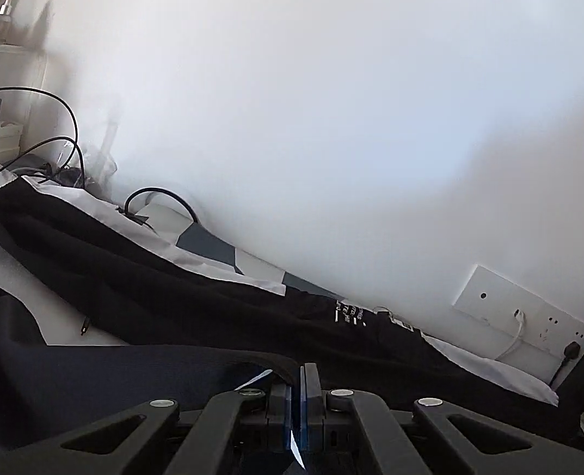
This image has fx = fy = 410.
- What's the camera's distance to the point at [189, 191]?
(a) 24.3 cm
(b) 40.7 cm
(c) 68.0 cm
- (c) 68.0 cm
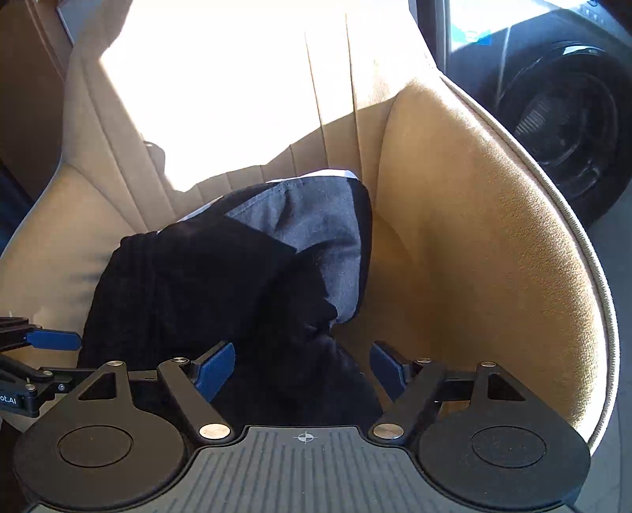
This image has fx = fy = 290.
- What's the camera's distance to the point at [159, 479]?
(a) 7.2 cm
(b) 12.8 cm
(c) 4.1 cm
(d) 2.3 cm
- (c) 4.1 cm
